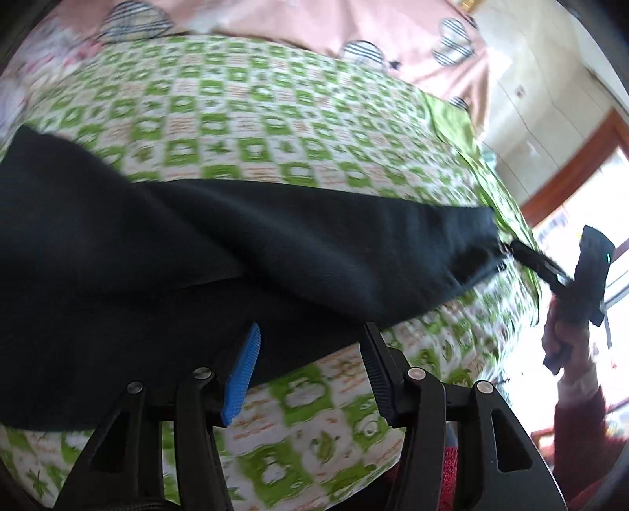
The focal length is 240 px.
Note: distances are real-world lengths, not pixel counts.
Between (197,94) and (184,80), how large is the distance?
1.81 inches

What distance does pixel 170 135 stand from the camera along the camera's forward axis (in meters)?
0.21

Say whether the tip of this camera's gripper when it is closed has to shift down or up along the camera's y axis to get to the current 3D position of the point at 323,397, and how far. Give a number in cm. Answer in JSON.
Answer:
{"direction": "down", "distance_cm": 6.0}

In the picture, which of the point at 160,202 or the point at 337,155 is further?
the point at 337,155

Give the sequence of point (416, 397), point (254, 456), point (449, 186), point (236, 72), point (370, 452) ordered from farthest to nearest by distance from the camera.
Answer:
point (449, 186)
point (236, 72)
point (370, 452)
point (254, 456)
point (416, 397)

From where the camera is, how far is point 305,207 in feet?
0.62

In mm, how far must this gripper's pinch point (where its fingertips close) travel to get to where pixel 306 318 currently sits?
42

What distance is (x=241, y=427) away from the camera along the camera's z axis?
4.88 inches

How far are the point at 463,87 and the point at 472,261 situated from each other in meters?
0.79

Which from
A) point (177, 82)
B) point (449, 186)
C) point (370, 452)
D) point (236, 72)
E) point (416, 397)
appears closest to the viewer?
point (416, 397)

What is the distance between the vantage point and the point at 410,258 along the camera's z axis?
23.0cm

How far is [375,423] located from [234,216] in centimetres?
18.3

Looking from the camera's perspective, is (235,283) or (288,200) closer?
(235,283)

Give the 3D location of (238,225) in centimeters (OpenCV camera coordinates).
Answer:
(-4.3, -2.3, 14.1)

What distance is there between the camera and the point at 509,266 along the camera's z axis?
1.168 ft

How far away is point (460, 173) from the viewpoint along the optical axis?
1.476 feet

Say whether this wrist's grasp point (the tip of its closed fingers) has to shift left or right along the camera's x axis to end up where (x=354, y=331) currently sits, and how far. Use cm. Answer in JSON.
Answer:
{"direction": "right", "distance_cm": 3.7}

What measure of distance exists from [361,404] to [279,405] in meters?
0.07

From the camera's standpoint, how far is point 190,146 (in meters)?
0.21

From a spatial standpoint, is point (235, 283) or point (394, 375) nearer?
point (394, 375)

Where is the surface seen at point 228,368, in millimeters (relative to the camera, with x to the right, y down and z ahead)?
(-29, 37, 77)

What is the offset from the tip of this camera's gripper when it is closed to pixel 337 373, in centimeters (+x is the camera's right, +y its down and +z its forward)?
(2.2, 4.7, 3.8)

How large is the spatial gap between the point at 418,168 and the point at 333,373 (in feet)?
1.23

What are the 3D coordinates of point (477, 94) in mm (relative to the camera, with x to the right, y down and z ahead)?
(635, -640, 576)

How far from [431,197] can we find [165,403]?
40.6 centimetres

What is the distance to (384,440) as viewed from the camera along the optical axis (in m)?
0.15

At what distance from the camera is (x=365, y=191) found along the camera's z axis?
287 millimetres
